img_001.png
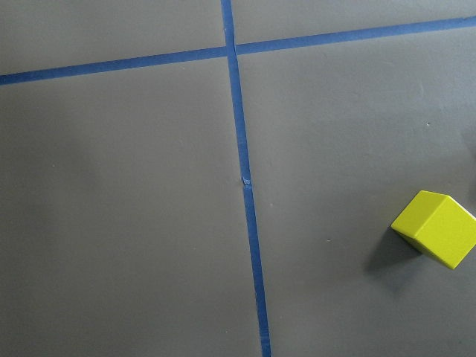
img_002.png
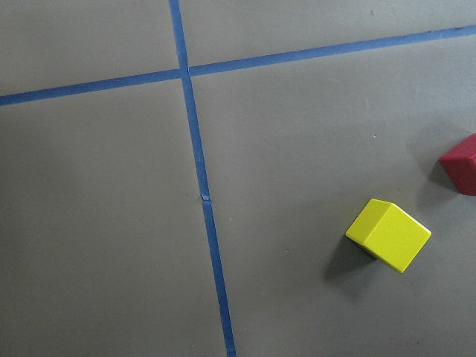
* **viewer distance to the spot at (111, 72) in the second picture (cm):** 35.8
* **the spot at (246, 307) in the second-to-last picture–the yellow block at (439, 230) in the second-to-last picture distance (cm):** 20.1
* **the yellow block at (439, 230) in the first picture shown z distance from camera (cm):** 30.9
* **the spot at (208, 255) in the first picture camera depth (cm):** 36.1
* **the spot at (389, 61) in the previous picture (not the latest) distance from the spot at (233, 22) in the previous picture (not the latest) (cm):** 16.2
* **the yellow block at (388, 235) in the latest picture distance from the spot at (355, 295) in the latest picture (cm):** 9.1
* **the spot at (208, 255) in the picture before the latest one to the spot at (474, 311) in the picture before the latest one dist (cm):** 28.7
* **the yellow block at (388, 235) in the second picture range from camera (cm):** 32.6
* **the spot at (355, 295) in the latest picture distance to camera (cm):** 37.7
